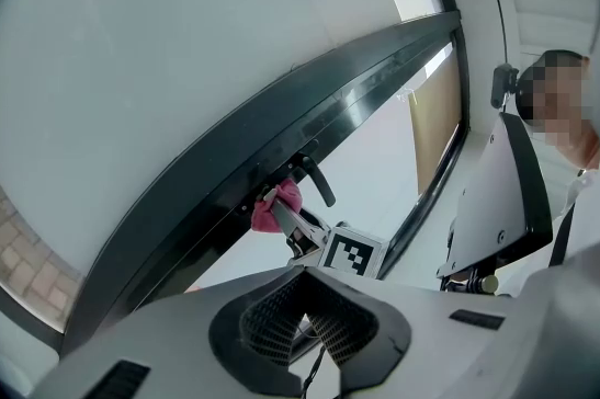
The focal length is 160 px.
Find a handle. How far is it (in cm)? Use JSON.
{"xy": [316, 179], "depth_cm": 25.3}
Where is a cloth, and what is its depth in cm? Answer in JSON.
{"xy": [271, 208], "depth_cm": 25.0}
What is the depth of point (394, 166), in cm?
46.4
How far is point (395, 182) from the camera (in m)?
0.497
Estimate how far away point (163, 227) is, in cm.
15.4
